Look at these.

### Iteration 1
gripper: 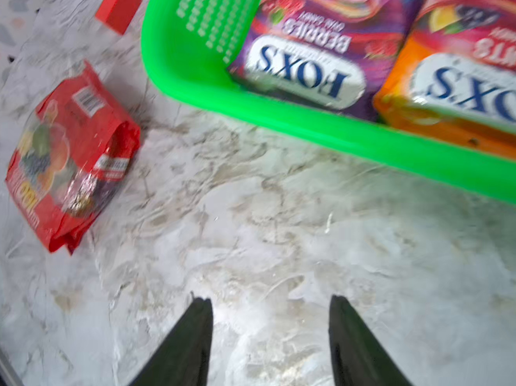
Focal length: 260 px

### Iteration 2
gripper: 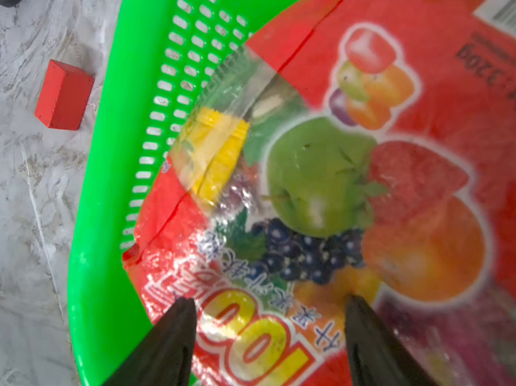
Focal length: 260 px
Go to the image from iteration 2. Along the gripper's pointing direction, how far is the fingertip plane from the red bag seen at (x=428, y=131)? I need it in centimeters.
The red bag seen at (x=428, y=131): 2.2 centimeters.
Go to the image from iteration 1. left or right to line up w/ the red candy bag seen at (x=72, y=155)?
Left, as far as I can tell.
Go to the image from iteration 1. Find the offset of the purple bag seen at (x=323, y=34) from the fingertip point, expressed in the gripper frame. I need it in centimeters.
3.7 centimeters right, 8.0 centimeters up and 15.6 centimeters forward to reach the purple bag seen at (x=323, y=34).
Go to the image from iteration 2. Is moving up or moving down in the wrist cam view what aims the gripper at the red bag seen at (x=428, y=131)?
Up, as the camera sees it.
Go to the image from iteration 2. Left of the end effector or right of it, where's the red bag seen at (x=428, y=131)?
Going by the photo, right.
